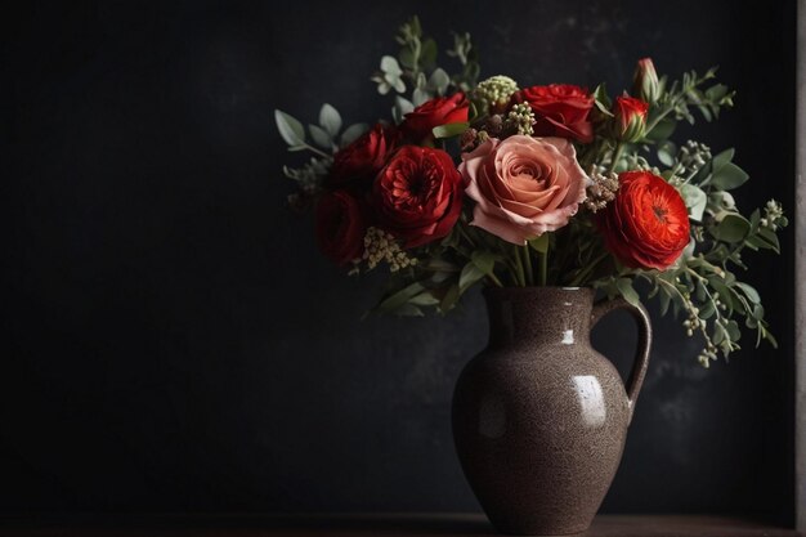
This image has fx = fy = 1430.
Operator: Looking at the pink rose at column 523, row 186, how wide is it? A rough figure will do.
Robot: 8 cm.
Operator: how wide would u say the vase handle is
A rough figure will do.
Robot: 4 cm.
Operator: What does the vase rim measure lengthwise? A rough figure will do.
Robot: 8 cm.
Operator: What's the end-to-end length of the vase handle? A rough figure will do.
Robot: 9 cm.
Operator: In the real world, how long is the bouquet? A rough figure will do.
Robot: 36 cm.
